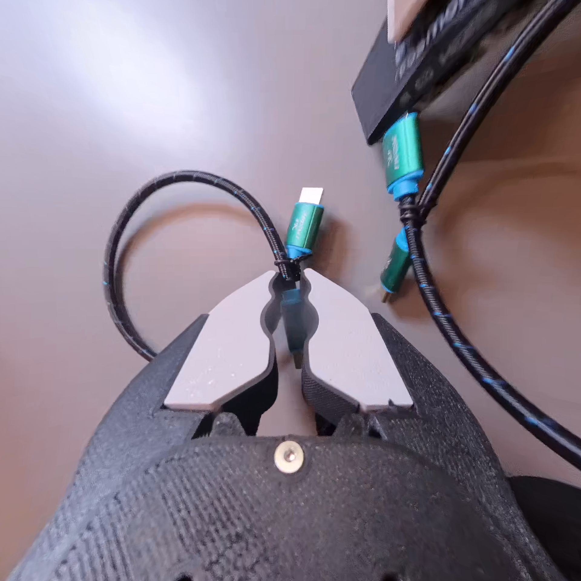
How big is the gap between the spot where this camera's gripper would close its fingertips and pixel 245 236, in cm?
4.3

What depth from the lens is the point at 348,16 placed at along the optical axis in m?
0.146

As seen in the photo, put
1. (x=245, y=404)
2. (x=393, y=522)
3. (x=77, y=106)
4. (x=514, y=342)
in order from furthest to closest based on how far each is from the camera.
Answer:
(x=77, y=106) → (x=514, y=342) → (x=245, y=404) → (x=393, y=522)

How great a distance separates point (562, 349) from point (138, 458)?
0.203 meters

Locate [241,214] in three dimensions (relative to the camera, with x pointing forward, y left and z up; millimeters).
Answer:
(162, 32, 50)

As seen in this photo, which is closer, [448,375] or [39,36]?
[448,375]

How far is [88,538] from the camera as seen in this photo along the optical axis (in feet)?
0.130

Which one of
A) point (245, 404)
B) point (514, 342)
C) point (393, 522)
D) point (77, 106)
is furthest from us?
point (77, 106)

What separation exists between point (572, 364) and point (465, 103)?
158 millimetres

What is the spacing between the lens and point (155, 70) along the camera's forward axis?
166 millimetres

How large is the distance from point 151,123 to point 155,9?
0.074 meters

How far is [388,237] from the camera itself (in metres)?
0.148

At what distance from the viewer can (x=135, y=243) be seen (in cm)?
17.3

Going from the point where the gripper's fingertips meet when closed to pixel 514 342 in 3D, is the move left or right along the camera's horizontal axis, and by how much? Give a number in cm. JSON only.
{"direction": "right", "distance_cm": 12.9}

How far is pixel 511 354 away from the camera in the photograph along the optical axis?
141 millimetres

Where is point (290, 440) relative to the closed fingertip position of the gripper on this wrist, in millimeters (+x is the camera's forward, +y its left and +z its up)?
(-91, 0, -42)

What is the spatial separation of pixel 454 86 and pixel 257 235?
142mm

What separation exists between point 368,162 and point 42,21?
0.844ft

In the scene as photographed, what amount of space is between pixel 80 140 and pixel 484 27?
23.7 cm

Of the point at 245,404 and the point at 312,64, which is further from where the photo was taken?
the point at 312,64

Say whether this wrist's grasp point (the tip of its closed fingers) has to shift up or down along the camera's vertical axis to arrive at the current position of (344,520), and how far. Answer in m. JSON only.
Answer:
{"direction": "down", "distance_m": 0.048}

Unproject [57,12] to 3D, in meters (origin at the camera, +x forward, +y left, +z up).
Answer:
(0.175, 0.168, 0.200)

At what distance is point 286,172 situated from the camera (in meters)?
0.156

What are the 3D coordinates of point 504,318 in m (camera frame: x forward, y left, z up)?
(0.140, -0.123, -0.016)

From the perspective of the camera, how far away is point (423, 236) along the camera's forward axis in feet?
0.477

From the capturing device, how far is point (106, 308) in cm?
17.8

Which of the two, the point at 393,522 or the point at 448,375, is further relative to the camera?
the point at 448,375
